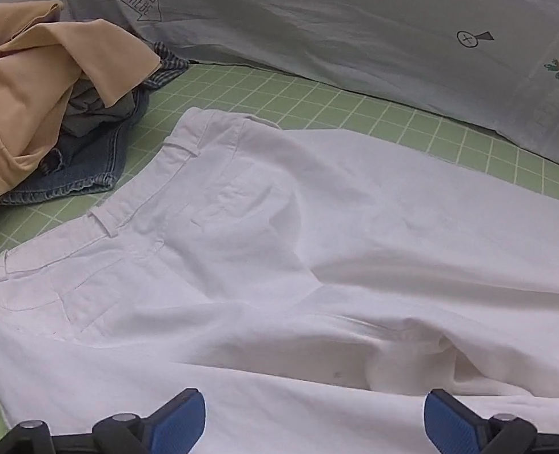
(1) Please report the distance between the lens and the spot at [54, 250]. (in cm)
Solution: roughly 37.2 centimetres
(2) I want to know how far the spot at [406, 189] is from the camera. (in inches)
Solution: roughly 15.5 inches
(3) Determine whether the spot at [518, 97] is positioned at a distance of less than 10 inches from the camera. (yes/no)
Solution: no
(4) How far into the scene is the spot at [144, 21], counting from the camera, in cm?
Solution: roughly 73.0 centimetres
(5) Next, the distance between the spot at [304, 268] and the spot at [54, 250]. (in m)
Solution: roughly 0.247 metres
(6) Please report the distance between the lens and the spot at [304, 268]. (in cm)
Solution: roughly 30.9 centimetres
